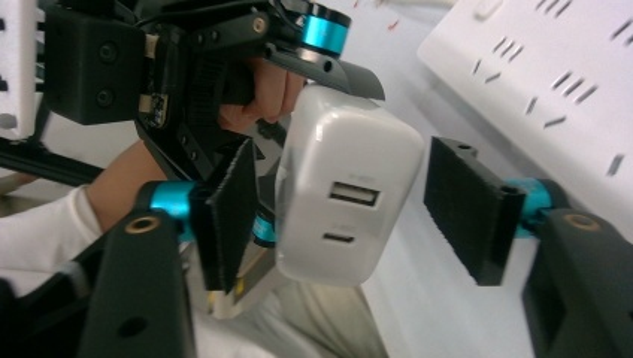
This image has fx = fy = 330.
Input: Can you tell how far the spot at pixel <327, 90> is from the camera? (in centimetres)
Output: Looks like 11.0 centimetres.
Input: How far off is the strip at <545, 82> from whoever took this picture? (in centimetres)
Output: Approximately 14.2 centimetres.
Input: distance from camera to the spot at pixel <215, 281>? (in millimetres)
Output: About 80 millimetres.
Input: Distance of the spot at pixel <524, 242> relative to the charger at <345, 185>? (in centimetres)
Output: Approximately 10.5 centimetres.
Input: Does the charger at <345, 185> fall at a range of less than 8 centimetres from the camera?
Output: no
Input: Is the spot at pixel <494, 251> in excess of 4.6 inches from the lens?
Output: no
